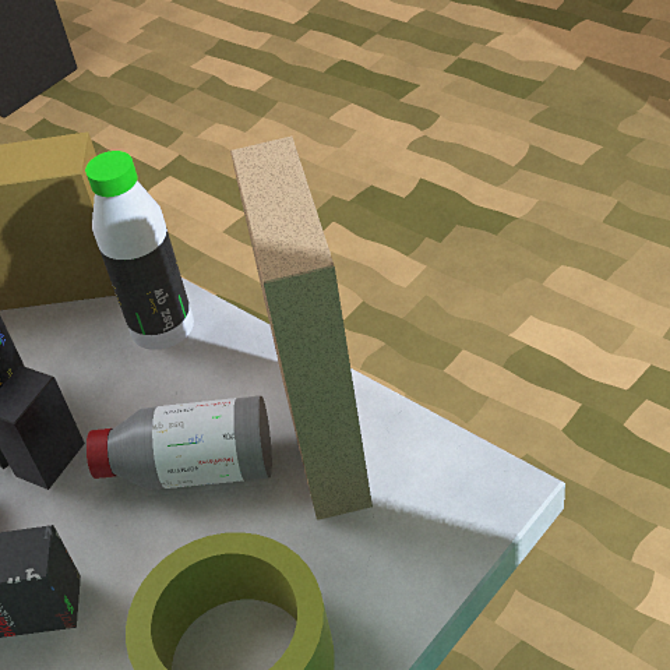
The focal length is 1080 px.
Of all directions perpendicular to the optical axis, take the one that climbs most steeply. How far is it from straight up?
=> 46°
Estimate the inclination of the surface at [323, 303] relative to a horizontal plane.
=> 90°
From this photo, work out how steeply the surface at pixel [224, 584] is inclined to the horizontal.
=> 90°
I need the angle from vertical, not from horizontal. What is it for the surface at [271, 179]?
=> 90°
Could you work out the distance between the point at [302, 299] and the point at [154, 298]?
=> 23 cm
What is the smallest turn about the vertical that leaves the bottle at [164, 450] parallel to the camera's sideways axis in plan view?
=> 3°
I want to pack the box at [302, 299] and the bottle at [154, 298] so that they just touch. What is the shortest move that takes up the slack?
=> 9 cm
